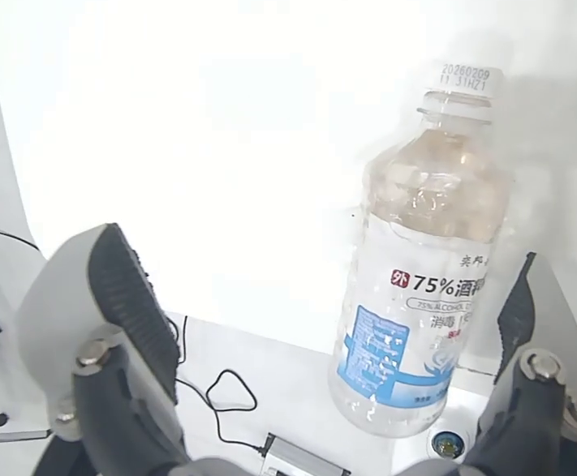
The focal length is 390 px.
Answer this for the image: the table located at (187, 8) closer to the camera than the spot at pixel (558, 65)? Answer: no
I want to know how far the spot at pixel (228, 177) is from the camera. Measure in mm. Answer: 249 mm
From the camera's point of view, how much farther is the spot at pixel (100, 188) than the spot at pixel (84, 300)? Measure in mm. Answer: 211 mm
